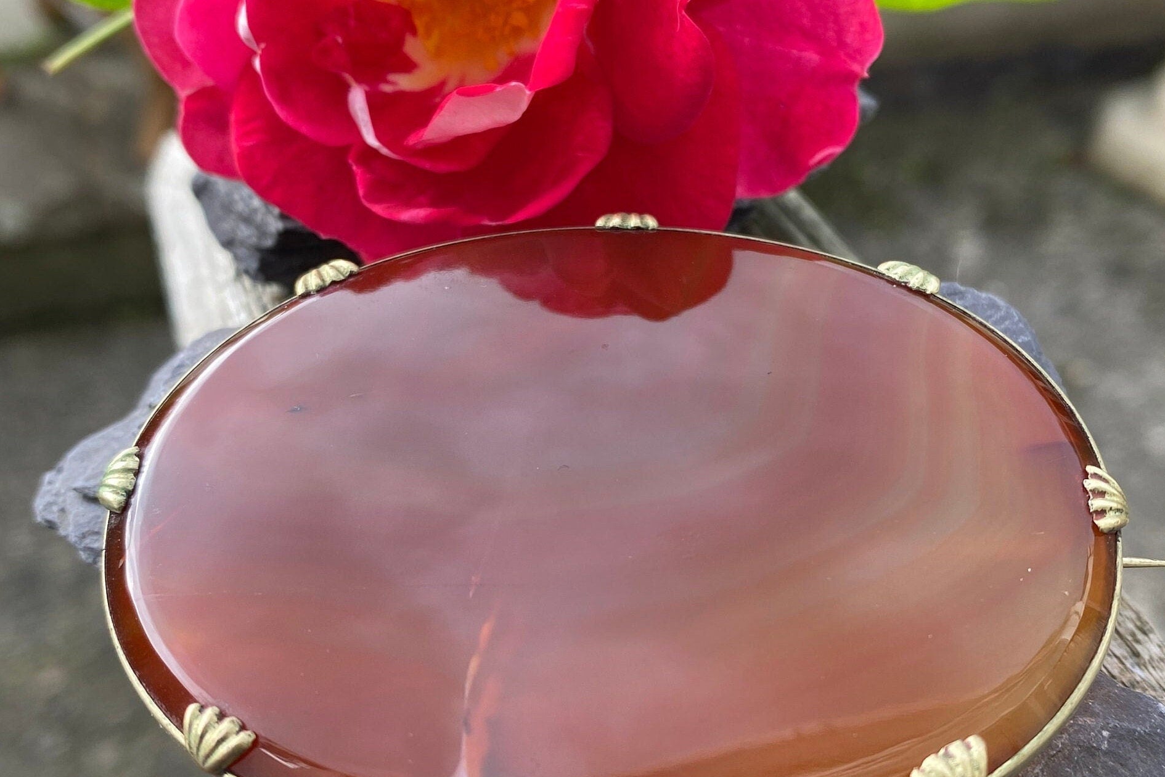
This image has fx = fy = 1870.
Which is the more distant of the banded agate stone near 611,549 and the pink petal near 503,169?

the pink petal

